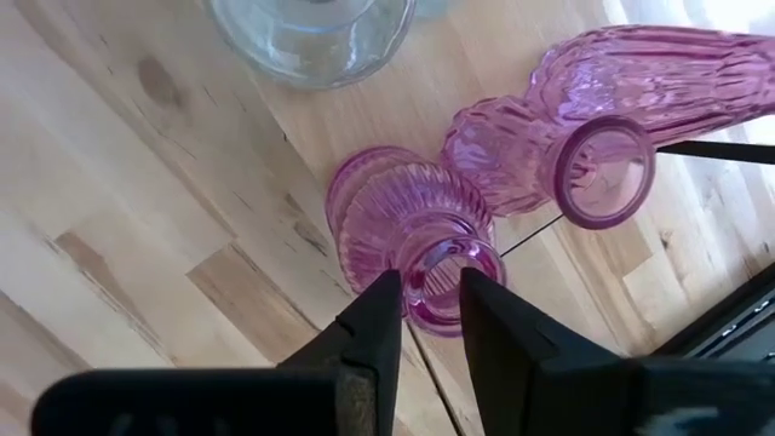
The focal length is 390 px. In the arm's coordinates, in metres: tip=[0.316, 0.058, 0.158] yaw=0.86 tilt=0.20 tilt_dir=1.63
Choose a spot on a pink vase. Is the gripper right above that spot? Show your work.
Pink vase: pixel (409, 218)
Where the gripper would land: (429, 280)
Gap right in the picture ~ -0.001 m
Gap up in the picture ~ 0.012 m
Picture right, in the arm's axes = (cos(yaw), sin(yaw)) = (cos(0.86), sin(0.86)) = (0.652, 0.758)
Picture up, in the arm's axes = (-sin(yaw), cos(yaw)) = (-0.758, 0.652)
Move = gap right * picture right + gap up * picture up = -0.001 * (0.652, 0.758) + 0.012 * (-0.758, 0.652) = (-0.010, 0.007) m
Target = tip + move = (0.316, 0.058) + (-0.010, 0.007) = (0.306, 0.065) m
Length of the move = sqrt((-0.010)**2 + 0.007**2) = 0.012 m
Lined up (within 0.02 m)? 0.012 < 0.02, so yes
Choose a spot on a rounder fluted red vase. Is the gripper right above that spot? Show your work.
Rounder fluted red vase: pixel (499, 149)
Where the gripper would land: (429, 280)
Gap right in the picture ~ 0.056 m
Gap up in the picture ~ 0.033 m
Picture right, in the arm's axes = (cos(yaw), sin(yaw)) = (cos(0.86), sin(0.86)) = (0.652, 0.758)
Picture up, in the arm's axes = (-sin(yaw), cos(yaw)) = (-0.758, 0.652)
Move = gap right * picture right + gap up * picture up = 0.056 * (0.652, 0.758) + 0.033 * (-0.758, 0.652) = (0.011, 0.064) m
Target = tip + move = (0.316, 0.058) + (0.011, 0.064) = (0.327, 0.122) m
Length of the move = sqrt(0.011**2 + 0.064**2) = 0.065 m
Lined up (within 0.02 m)? 0.065 >= 0.02, so no
